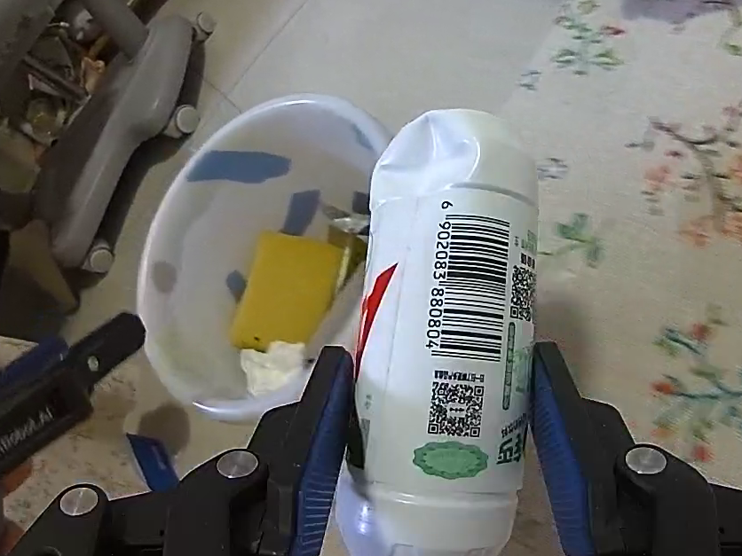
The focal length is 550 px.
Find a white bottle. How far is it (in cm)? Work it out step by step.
Position in the image: (449, 279)
Opposite edges: (357, 365), (529, 385)
Apparent span = √((529 − 357)² + (385 − 365)²) = 173 px
Actual span ≈ 3.5 cm
Distance from the camera = focal length × actual span / apparent span = 550 × 3.5 / 173 = 11.1 cm
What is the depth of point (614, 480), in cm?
7.4
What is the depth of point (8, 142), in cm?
123.3
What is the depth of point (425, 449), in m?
0.097
